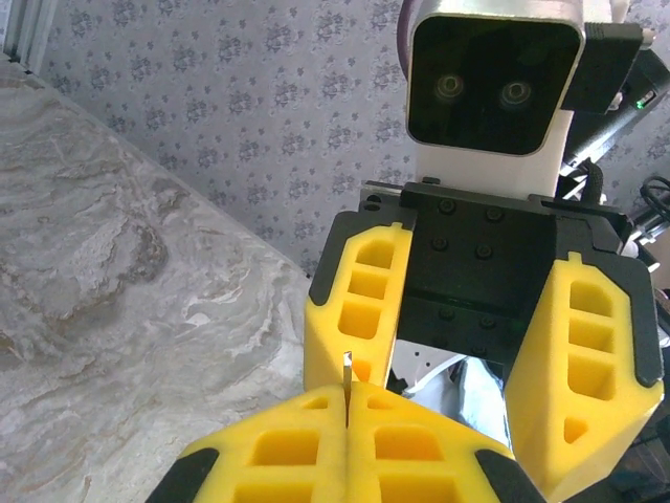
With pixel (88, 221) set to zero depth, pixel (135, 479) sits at -16 cm.
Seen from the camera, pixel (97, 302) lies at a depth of 50 cm.
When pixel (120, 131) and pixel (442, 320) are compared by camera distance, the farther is pixel (120, 131).
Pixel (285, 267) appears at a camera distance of 77 cm.
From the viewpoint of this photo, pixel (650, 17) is 56 cm away.
